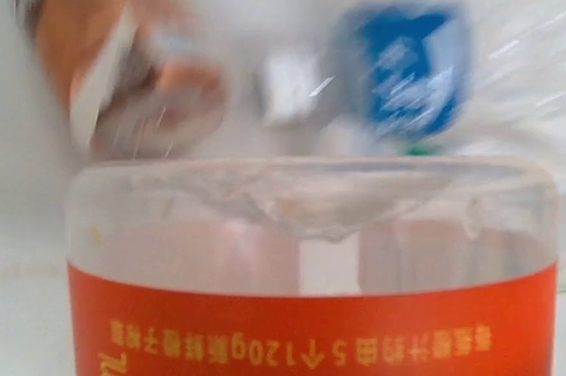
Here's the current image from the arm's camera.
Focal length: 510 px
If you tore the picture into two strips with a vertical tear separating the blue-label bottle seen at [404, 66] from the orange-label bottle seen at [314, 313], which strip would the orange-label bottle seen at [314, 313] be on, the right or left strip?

left

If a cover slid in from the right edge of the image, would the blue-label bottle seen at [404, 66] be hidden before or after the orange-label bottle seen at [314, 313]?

before

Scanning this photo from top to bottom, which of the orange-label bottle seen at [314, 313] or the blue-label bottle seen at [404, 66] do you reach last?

the orange-label bottle

